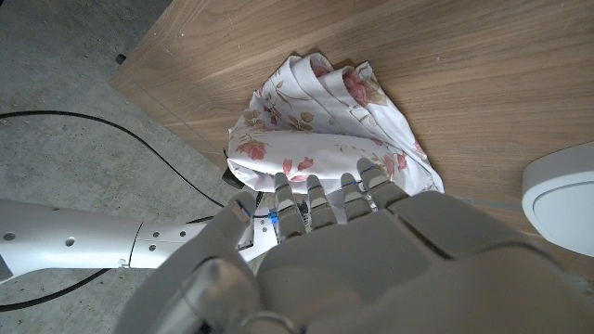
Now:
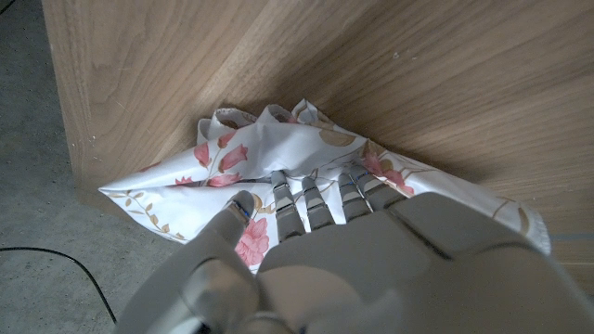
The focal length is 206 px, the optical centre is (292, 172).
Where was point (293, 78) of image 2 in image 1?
[372, 49]
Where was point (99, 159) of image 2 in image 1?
[173, 53]
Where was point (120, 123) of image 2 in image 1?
[218, 33]
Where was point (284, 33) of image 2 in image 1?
[381, 23]
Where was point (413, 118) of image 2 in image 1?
[432, 98]
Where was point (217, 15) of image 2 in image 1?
out of view
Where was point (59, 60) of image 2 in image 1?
out of view
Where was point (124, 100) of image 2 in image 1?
[236, 19]
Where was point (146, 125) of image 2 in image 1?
[240, 42]
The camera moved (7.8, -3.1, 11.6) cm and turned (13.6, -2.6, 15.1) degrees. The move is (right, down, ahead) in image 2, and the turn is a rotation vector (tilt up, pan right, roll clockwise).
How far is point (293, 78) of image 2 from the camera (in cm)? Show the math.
Match in image 1: (372, 49)
Lens distortion: small, but non-square pixels can throw off triangulation
Depth by eye ≈ 16.0 cm
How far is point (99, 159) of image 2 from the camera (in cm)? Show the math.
Match in image 1: (173, 53)
Lens distortion: small, but non-square pixels can throw off triangulation
Depth by eye ≈ 37.7 cm
